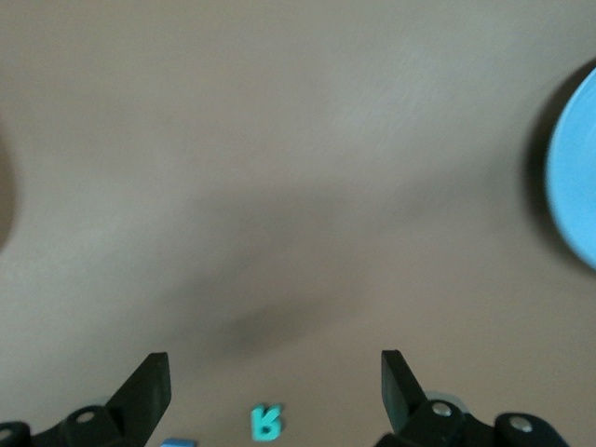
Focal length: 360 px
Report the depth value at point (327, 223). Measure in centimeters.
31.5 centimeters.
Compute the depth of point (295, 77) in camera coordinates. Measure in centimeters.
29.6 centimeters.
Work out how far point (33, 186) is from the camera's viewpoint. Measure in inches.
12.8 inches.
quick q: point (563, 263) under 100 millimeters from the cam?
No.
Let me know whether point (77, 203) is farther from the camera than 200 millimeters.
Yes.
